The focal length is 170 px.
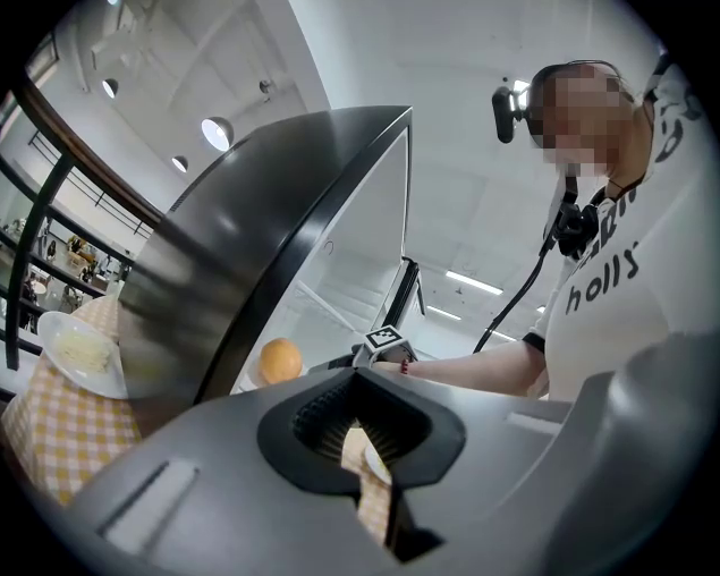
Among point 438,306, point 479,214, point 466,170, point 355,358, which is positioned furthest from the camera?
point 438,306

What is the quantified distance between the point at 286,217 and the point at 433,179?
125.41 inches

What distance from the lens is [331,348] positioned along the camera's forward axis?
1.425ft

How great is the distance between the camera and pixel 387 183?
26.5 cm

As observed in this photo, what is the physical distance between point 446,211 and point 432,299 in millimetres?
3931

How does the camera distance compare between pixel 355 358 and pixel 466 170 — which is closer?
pixel 355 358

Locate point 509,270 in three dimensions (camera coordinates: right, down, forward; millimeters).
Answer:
(3429, -396, 3189)

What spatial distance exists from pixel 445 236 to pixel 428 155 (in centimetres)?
177.0

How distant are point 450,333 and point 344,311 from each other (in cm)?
683.9

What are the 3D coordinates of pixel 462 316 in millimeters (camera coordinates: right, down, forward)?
(3937, 1123, 6010)

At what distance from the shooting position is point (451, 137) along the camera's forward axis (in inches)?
66.54

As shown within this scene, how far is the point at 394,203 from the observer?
0.992ft

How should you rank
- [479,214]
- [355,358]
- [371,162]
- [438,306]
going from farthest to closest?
[438,306] → [479,214] → [355,358] → [371,162]

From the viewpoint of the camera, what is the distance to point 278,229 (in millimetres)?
92

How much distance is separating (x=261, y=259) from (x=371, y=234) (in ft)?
1.175

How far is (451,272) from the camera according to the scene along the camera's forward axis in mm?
3226

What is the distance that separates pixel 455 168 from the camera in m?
2.072

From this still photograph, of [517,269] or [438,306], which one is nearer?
[517,269]

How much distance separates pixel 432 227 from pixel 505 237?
146.5cm

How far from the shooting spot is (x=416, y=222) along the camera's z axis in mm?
3460

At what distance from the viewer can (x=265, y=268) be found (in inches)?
3.33

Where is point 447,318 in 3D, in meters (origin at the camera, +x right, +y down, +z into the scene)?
(3.454, 1.195, 6.309)
